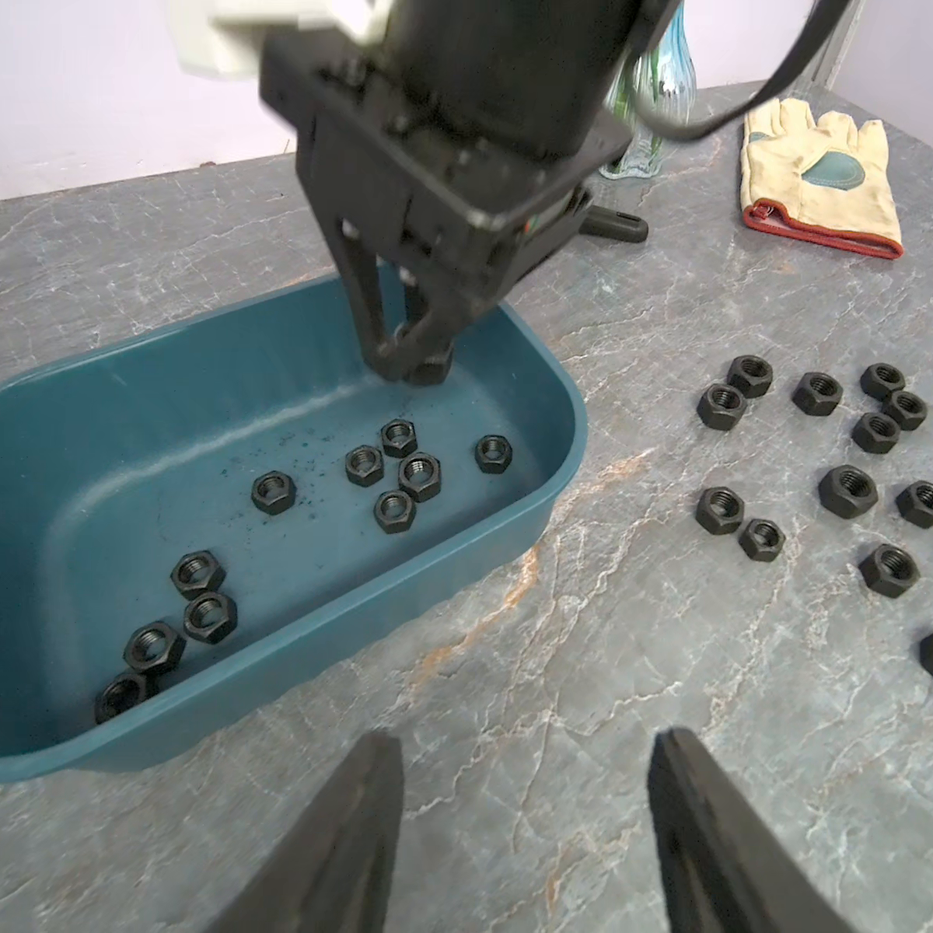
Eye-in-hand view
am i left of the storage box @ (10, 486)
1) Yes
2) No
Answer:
2)
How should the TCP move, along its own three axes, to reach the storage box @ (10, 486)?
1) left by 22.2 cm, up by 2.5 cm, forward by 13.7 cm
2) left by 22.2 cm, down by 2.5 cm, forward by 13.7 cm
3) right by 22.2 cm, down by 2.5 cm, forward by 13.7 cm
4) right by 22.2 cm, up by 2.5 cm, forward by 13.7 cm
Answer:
2)
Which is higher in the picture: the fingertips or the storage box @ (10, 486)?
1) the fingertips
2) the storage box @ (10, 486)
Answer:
2)
